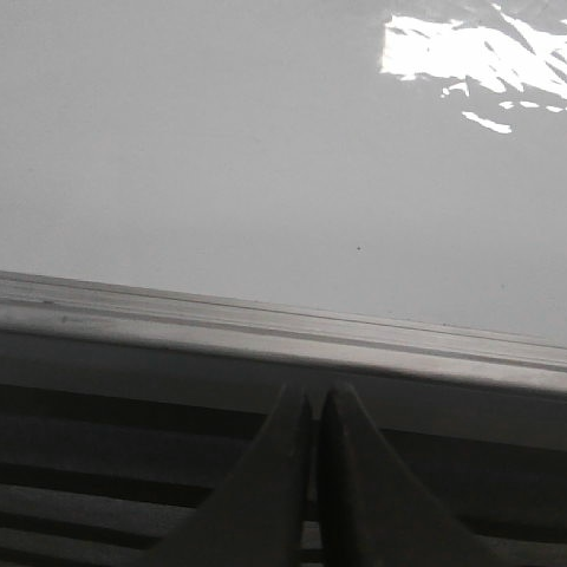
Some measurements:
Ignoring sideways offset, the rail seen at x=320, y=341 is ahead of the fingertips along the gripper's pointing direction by 76mm.
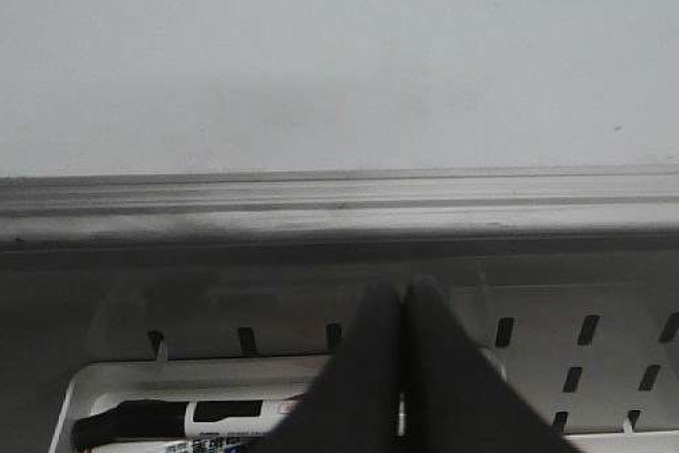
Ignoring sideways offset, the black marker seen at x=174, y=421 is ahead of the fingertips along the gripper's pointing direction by 135mm.
